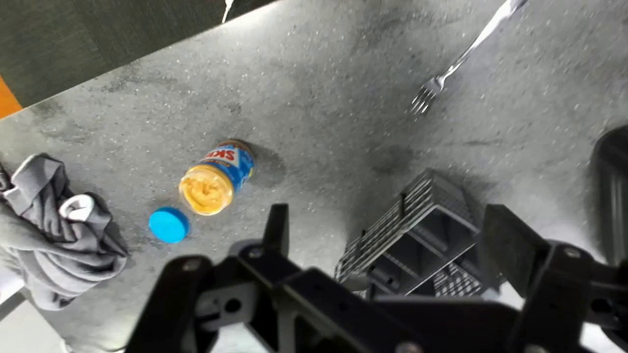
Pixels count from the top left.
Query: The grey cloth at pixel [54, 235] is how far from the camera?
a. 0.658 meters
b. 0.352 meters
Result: a
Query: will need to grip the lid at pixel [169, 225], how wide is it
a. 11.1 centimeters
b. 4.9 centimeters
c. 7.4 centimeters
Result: c
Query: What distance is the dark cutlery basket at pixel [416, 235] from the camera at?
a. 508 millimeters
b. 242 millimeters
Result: a
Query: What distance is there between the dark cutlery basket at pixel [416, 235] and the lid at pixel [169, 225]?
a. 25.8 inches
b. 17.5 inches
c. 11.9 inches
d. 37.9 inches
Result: b
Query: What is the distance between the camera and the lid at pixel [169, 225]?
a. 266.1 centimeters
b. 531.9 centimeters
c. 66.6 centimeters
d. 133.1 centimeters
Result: c
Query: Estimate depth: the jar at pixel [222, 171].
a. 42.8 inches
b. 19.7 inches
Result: b
